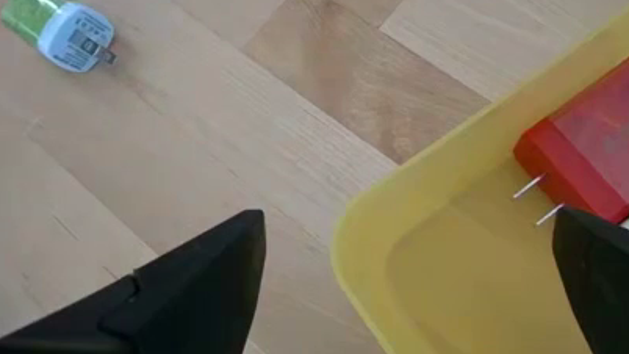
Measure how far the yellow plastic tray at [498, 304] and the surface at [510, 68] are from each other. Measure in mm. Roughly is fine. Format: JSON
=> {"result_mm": 103}
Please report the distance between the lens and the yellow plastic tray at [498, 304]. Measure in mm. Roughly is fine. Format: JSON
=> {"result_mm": 194}
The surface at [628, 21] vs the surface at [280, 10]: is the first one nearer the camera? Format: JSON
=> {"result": true}
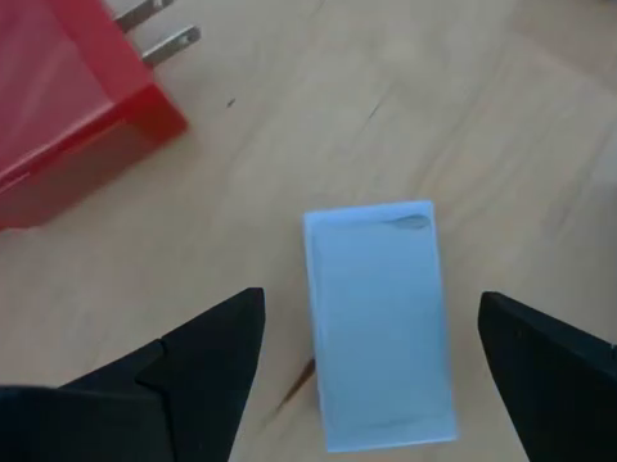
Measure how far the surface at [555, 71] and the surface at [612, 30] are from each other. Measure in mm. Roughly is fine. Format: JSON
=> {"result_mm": 25}
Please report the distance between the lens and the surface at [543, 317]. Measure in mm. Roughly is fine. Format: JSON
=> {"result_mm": 85}
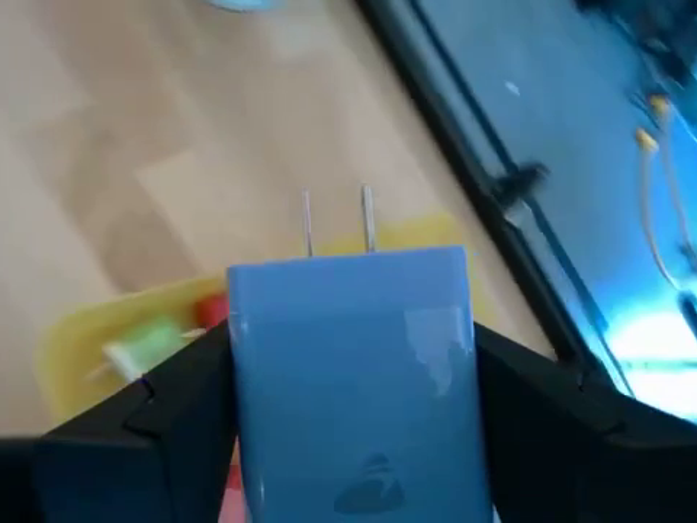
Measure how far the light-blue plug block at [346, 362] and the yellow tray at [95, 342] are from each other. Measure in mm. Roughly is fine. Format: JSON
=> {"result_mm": 215}
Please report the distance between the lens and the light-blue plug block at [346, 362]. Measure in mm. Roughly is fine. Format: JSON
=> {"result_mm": 81}
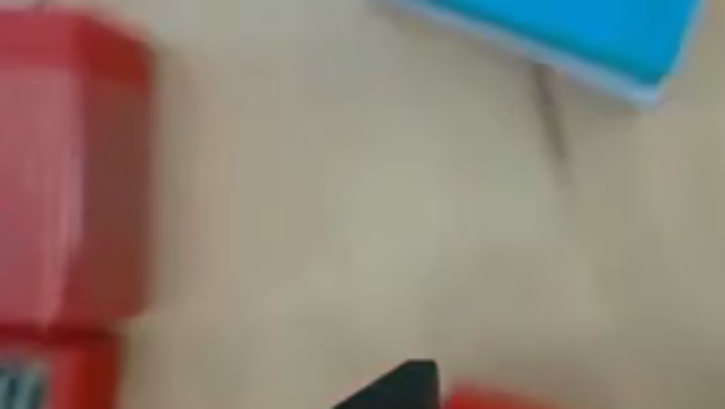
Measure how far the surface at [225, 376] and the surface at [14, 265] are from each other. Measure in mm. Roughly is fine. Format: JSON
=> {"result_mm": 43}
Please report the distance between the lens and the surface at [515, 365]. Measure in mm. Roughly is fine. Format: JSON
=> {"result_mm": 162}
